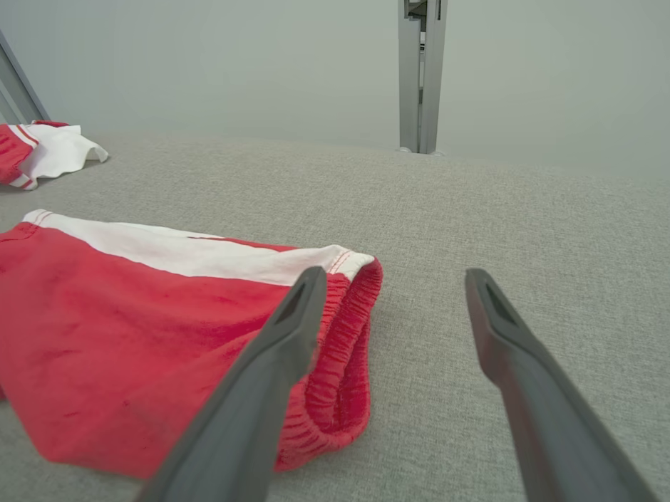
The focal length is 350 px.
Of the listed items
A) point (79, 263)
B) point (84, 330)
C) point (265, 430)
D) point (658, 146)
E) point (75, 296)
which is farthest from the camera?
point (658, 146)

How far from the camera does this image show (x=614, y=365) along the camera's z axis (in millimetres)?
176

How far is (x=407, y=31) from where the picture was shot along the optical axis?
0.584m

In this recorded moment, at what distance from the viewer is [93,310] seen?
9.01 inches

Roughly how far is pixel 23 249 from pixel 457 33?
62.4 cm

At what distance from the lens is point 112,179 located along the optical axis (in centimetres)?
41.6

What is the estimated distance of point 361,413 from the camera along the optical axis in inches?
6.62

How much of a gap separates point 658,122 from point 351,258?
0.662m

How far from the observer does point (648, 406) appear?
0.159 meters

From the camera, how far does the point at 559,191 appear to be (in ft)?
1.031

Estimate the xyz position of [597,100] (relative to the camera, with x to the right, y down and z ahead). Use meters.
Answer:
(0.441, -0.255, 0.531)

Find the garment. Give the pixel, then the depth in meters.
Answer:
(140, 322), 0.216 meters

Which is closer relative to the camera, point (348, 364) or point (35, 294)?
point (348, 364)

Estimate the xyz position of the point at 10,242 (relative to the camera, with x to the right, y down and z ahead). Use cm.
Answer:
(-24.7, -0.7, 29.3)

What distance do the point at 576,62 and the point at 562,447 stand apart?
0.667 metres

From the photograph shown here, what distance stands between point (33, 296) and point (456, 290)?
272 millimetres

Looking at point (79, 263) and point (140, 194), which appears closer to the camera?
point (79, 263)

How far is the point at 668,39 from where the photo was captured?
445mm
